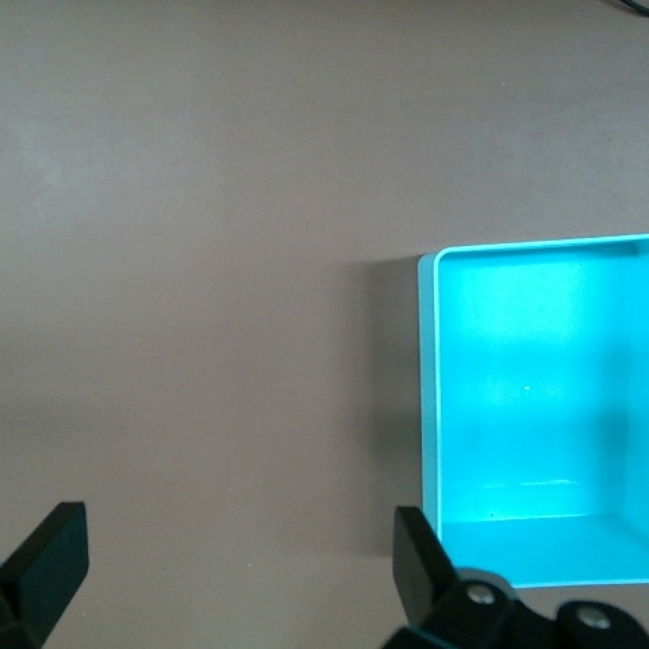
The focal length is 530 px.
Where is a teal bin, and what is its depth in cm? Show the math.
Pixel: (567, 348)
Edge pixels: (563, 241), (570, 583)
Span in pixels = √((570 - 563)² + (583 - 241)²) = 342 px
Actual span ≈ 32.9 cm
Depth = focal length × actual span / span in pixels = 530 × 32.9 / 342 = 51.0 cm
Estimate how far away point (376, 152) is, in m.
0.521
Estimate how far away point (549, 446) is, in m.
0.563
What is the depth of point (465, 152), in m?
0.518
